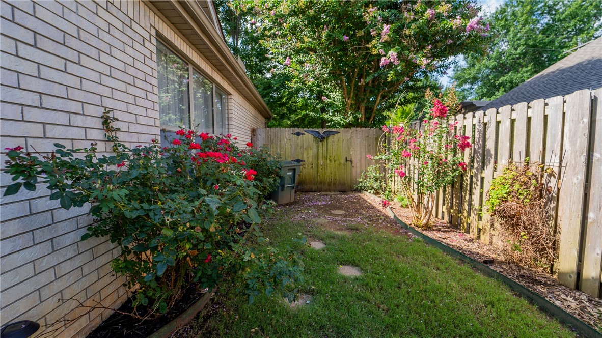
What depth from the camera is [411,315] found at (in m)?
2.01

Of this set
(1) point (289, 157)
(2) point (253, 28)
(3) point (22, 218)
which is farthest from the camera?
(2) point (253, 28)

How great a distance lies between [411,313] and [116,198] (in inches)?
87.1

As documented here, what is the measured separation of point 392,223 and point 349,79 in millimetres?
6783

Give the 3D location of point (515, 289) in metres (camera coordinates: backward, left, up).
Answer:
(-2.34, -1.99, -1.12)

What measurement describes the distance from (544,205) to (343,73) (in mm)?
7914

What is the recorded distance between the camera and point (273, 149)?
7.82 meters

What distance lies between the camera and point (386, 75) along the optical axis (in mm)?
8359

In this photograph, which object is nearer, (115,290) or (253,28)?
(115,290)

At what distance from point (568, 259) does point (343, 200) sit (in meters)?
4.37

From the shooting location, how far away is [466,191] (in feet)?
12.3

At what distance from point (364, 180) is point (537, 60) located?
21287 mm

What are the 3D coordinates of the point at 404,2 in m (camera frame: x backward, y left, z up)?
(-7.80, -3.19, 5.12)

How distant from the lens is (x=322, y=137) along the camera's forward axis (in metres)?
7.58

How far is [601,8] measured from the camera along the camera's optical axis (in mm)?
16453

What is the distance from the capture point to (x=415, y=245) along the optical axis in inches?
132

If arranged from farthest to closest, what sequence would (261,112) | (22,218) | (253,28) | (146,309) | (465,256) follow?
(253,28) > (261,112) > (465,256) > (146,309) > (22,218)

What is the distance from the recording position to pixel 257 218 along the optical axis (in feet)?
4.35

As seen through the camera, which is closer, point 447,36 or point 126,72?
point 126,72

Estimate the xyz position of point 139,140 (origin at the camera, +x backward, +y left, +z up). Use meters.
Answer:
(-2.34, 1.50, 0.27)

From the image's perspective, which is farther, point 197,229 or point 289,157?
point 289,157

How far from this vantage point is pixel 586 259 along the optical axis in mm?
2207

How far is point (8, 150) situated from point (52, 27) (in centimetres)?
80
